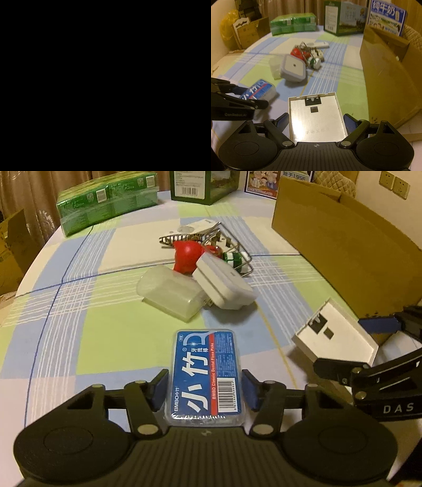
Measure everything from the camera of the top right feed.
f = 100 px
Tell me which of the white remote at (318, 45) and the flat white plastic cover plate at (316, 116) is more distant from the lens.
The white remote.
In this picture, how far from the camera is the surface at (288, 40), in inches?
~17.3 inches.
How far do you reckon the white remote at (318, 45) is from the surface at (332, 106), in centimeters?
~28.9 centimeters.
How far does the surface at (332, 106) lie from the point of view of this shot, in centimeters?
~15.0 centimeters.
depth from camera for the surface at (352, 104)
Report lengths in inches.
~7.9 inches.
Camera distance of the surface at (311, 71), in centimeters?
~27.6 centimeters.
